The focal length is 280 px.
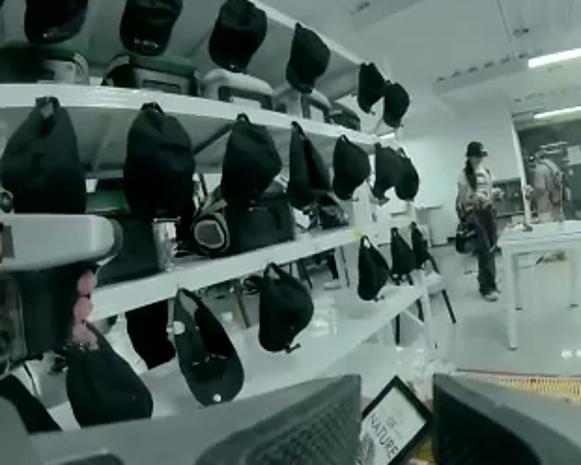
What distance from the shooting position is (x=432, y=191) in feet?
13.85

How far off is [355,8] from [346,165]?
2.01 meters

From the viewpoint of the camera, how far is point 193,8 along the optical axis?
82.1 centimetres

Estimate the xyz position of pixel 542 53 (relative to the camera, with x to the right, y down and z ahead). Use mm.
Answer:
(2902, -2375, 2203)

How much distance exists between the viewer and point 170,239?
915 mm

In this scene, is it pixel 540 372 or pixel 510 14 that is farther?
pixel 510 14

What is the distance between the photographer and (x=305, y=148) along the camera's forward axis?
895 millimetres

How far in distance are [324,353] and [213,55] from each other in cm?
98.7

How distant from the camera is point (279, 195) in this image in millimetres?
1035

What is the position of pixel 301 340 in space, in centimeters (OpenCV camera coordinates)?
(2.9, 42.4, 108.8)

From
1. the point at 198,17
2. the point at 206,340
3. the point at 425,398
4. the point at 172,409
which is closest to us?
the point at 425,398

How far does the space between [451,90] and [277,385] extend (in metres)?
4.08

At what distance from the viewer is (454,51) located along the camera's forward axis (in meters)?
2.56

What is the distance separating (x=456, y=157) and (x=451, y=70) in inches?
56.86

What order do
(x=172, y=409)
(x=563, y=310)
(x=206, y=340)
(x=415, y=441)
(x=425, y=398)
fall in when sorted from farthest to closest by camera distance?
1. (x=563, y=310)
2. (x=172, y=409)
3. (x=206, y=340)
4. (x=425, y=398)
5. (x=415, y=441)

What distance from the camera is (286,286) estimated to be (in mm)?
769

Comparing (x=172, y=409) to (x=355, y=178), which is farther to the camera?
(x=355, y=178)

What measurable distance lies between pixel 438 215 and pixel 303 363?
4.14m

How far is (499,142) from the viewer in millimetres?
3378

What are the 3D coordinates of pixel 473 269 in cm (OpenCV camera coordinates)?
(242.5, 51.6, 320.8)

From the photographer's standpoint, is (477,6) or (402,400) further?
(477,6)

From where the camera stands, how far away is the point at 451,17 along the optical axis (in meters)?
2.00

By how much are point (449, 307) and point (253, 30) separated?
2298 millimetres
